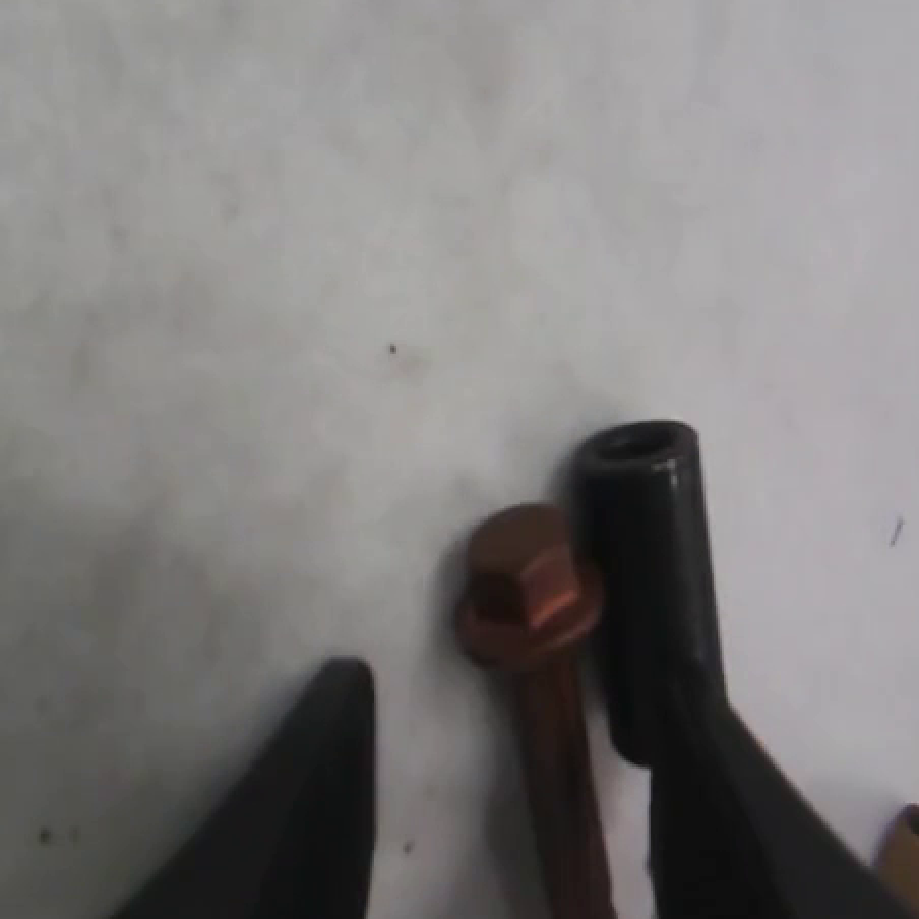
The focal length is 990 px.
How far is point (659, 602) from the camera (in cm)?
12.4
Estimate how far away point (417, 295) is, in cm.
11.6
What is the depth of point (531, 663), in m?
0.12
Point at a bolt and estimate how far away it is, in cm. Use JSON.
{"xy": [531, 602], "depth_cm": 11.4}
